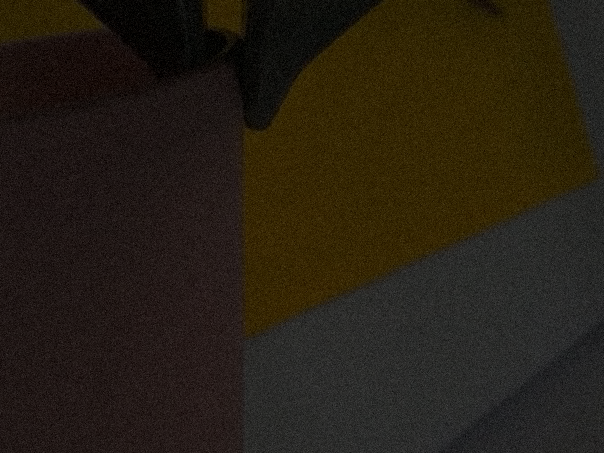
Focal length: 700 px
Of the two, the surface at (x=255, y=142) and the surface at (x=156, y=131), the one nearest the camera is the surface at (x=156, y=131).
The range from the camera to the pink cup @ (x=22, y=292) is 3.8 in.
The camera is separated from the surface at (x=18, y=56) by 6.2 in.
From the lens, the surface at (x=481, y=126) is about 22.7 in away.
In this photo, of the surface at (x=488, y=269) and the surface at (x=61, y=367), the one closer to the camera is the surface at (x=61, y=367).
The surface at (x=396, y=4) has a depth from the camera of 21.1 in.
